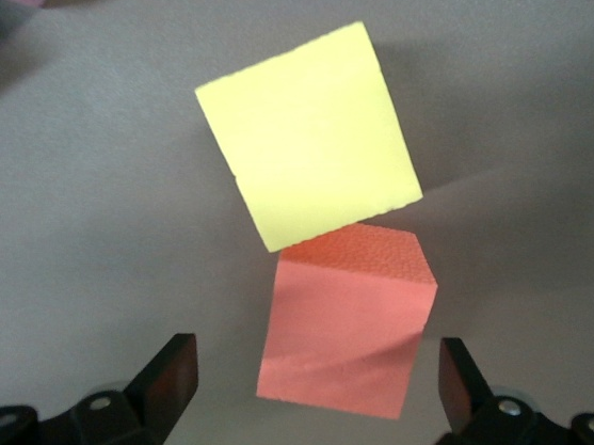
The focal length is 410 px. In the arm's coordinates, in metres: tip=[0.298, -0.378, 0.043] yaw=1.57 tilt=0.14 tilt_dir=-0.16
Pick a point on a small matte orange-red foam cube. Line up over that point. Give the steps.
Small matte orange-red foam cube: pixel (348, 327)
Spot straight below the gripper: (318, 358)
Offset right in the image ≈ 0.012 m
Offset up in the image ≈ 0.018 m
Image right, in the arm's axes = (cos(yaw), sin(yaw)) = (cos(1.57), sin(1.57)) = (0.001, 1.000)
Image up, in the arm's axes = (-sin(yaw), cos(yaw)) = (-1.000, 0.001)
Move = offset right × image right + offset up × image up = 0.012 × (0.001, 1.000) + 0.018 × (-1.000, 0.001) = (-0.018, 0.012) m
Target = tip + move = (0.298, -0.378) + (-0.018, 0.012) = (0.280, -0.366) m
Distance to move = √((-0.018)² + 0.012²) = 0.022 m
Already lined up (within 0.02 m)? 0.022 ≥ 0.02, so no
